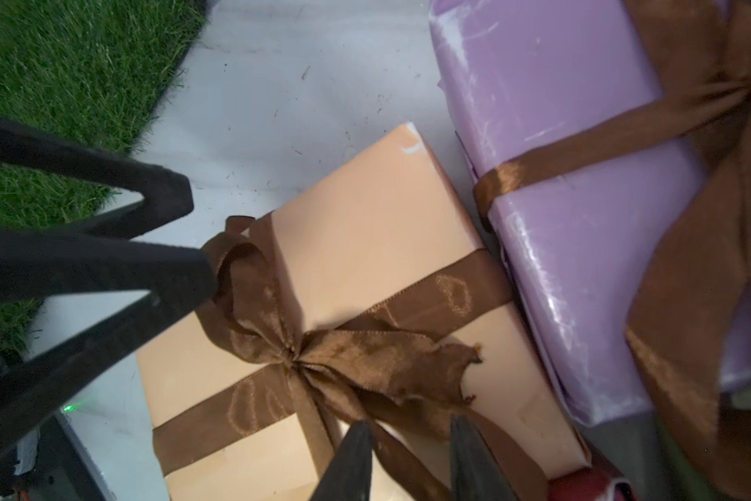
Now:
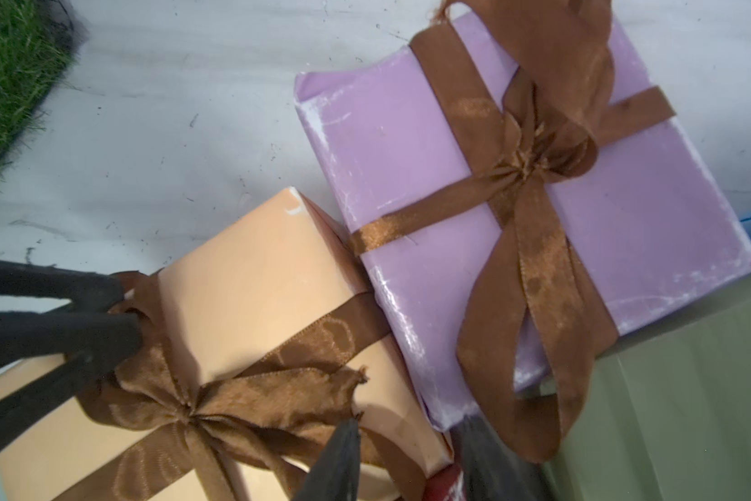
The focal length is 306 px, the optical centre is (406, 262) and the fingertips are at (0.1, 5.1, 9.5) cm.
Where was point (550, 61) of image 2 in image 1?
out of view
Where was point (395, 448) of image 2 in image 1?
[509, 439]
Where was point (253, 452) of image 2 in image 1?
[351, 411]
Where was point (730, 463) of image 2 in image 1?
out of view
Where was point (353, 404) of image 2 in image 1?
[463, 384]
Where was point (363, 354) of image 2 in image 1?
[482, 321]
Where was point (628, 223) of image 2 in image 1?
out of view
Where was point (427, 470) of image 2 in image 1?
[549, 470]
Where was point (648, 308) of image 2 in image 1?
out of view
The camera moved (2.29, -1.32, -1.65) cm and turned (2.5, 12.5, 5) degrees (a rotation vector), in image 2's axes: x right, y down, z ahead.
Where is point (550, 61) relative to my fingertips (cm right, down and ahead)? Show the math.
In image 1: out of view, so can't triangulate
Estimated depth ≈ 10.4 cm
Right of the camera ≈ 4.9 cm
Down from the camera ≈ -6.4 cm
From the fingertips = (right, down, depth) - fingertips = (4.9, -6.4, 10.4) - (0.1, 5.1, 9.5) = (4.8, -11.5, 0.9) cm
Is that point where the fingertips would close? no
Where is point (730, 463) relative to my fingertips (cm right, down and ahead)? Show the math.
In image 1: out of view, so can't triangulate
Estimated depth ≈ 11.6 cm
Right of the camera ≈ 12.3 cm
Down from the camera ≈ 7.1 cm
From the fingertips = (right, down, depth) - fingertips = (12.3, 7.1, 11.6) - (0.1, 5.1, 9.5) = (12.2, 2.0, 2.1) cm
Is that point where the fingertips would close? no
